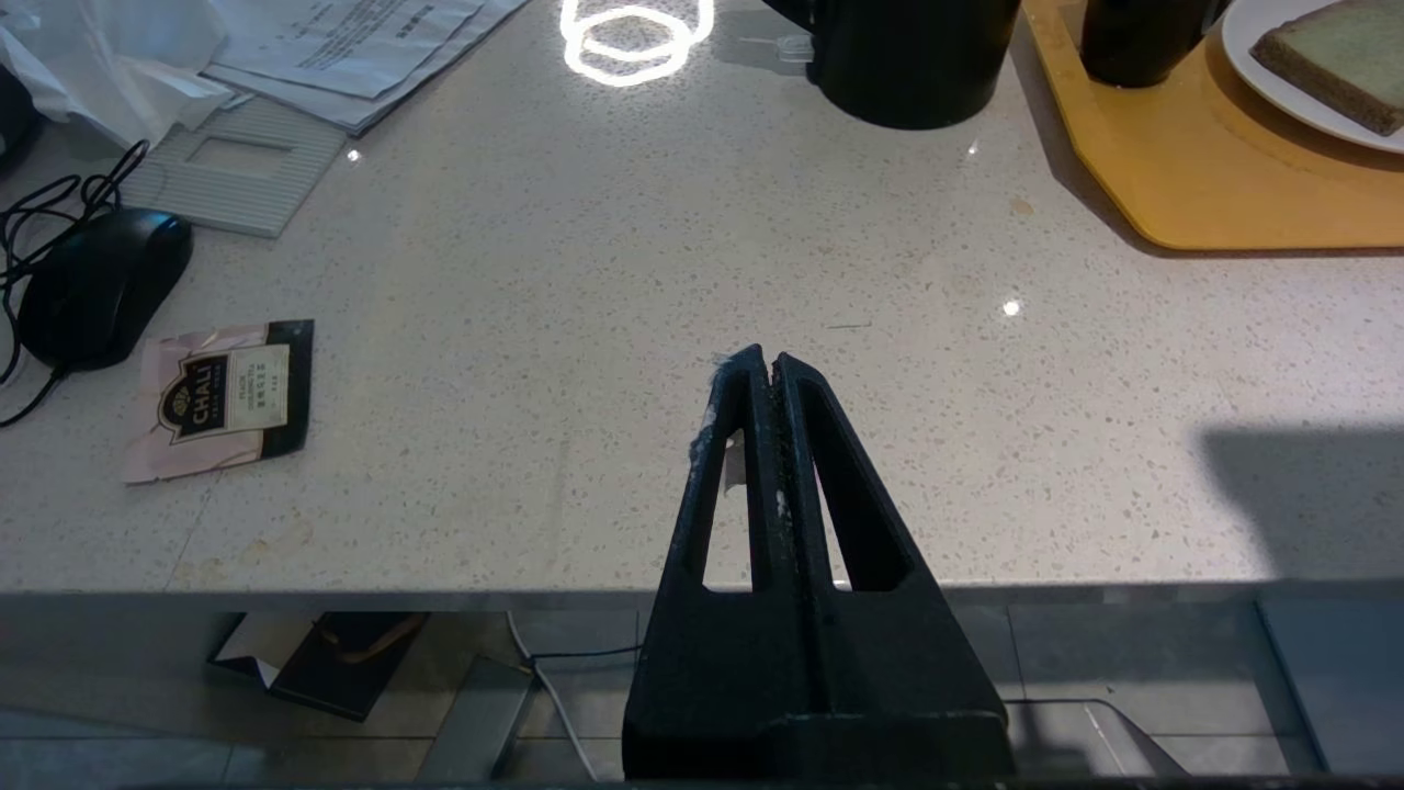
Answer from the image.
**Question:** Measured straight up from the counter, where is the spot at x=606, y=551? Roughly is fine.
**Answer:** 0.00 m

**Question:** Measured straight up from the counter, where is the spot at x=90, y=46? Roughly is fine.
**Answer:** 0.05 m

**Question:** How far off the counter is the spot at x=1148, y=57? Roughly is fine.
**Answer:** 0.03 m

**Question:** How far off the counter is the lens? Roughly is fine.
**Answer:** 0.33 m

